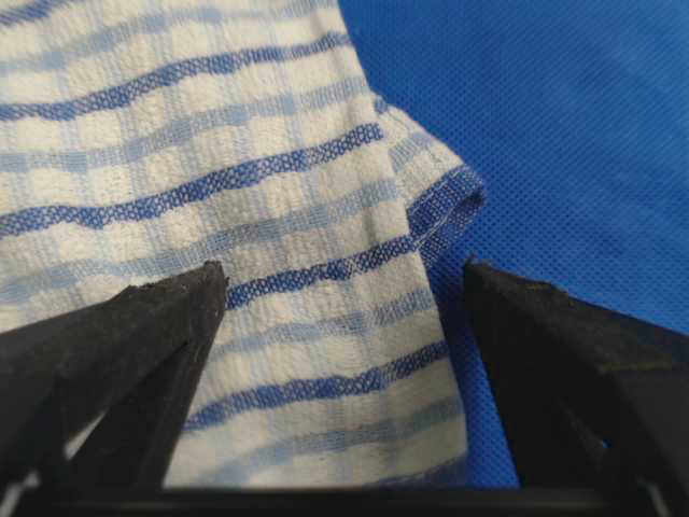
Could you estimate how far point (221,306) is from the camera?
164 mm
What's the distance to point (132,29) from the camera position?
170 mm
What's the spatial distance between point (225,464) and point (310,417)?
24 mm
